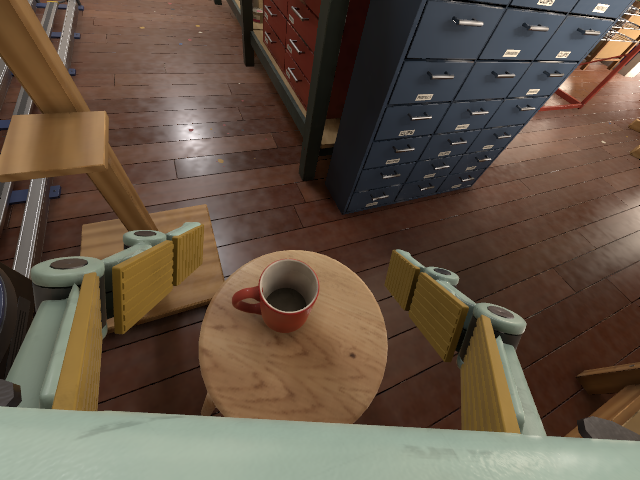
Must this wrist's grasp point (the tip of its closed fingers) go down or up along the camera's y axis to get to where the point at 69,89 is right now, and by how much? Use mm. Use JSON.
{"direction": "up", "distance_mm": 290}

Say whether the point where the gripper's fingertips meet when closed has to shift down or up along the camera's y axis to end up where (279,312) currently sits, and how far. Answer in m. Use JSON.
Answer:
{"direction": "down", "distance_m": 0.073}

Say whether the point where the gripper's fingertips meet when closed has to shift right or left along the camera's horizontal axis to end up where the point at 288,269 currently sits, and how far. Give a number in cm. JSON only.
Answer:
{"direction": "left", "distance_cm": 3.1}

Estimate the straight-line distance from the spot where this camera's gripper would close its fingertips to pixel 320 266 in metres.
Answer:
0.280

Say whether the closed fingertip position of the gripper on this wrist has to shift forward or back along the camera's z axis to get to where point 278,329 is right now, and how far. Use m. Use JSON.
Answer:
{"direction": "forward", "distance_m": 0.183}

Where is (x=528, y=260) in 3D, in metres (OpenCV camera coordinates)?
(0.949, 0.093, 1.193)

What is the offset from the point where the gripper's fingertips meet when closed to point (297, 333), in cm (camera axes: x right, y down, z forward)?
(-1.9, 12.9, 20.7)

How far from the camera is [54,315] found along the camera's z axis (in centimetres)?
8.7

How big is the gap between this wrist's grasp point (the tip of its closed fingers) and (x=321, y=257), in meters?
0.289

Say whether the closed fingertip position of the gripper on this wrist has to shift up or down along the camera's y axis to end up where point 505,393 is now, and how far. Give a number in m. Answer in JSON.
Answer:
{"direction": "down", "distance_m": 0.027}

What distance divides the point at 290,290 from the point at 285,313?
11.3cm

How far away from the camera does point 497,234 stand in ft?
4.116

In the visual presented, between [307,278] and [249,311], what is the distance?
0.097 meters

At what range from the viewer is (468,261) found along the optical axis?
1.130 metres

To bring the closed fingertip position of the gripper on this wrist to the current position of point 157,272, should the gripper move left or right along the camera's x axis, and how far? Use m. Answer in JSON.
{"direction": "left", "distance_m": 0.069}

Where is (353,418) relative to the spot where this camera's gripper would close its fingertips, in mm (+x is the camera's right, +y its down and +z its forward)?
(61, 225, 154)

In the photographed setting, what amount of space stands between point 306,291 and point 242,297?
10.6 cm

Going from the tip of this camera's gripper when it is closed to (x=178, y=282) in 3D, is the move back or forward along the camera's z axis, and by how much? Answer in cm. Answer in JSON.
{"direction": "back", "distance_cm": 3.4}

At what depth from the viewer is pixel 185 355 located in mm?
754

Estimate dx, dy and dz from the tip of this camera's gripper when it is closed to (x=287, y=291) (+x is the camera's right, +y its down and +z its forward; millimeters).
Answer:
(-38, 69, 232)
